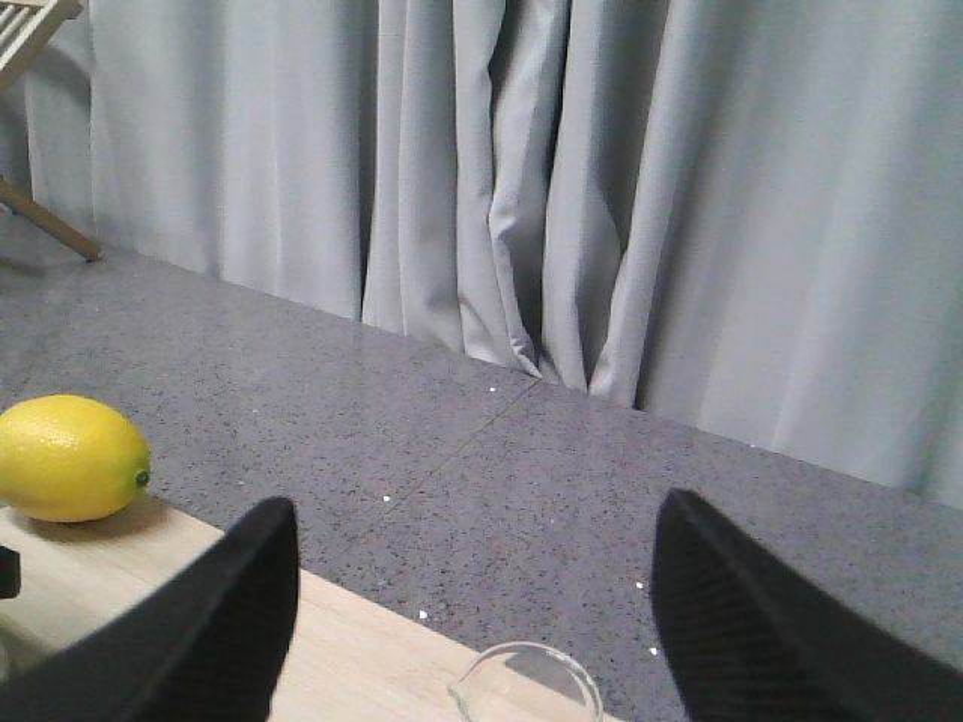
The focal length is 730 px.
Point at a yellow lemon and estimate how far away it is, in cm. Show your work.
Pixel: (75, 459)
Endpoints: (75, 396), (75, 521)
Span in the image = 521 - 396 = 125 px
Real span ≈ 6.3 cm
Distance from the camera = focal length · real span / span in the image = 730 · 6.3 / 125 = 36.8 cm
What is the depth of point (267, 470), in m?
0.487
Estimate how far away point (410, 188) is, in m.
0.642
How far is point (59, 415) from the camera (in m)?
0.373
